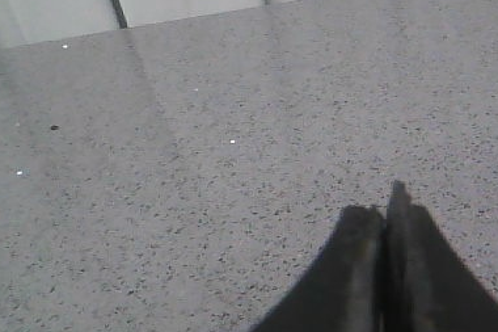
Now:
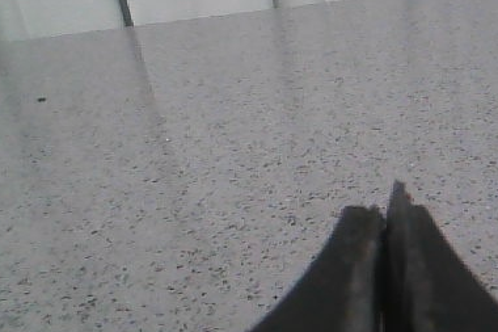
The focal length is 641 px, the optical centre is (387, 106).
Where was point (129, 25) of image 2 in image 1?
[123, 27]
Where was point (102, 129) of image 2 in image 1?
[117, 164]
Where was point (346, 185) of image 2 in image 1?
hidden
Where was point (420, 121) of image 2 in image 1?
[413, 158]
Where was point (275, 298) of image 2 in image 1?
out of view
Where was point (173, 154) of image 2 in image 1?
[188, 197]
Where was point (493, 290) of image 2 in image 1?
out of view
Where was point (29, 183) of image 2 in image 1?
[59, 231]
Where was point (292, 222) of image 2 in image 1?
hidden
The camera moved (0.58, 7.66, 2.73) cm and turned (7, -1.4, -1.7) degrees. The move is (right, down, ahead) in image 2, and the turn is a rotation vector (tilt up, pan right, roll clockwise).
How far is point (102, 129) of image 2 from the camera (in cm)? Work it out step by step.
Match in image 1: (117, 164)
Lens distortion: small
Without the rotation = (117, 164) rotated by (-7, 1.4, 1.7) degrees = (128, 235)
Disparity in y = 235 - 129 = 106 px
Pixels from centre = 235 - 106 = 129 px
Depth = (focal length × move down - pixels from centre × move ahead) / disparity = (641 × 7.66 - 129 × 2.73) / 106 = (4910.06 - 352.17) / 106 = 4557.89 / 106 = 43.0 cm
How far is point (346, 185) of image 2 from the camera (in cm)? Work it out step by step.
Match in image 1: hidden, so can't triangulate
Estimated depth ≈ 32.2 cm
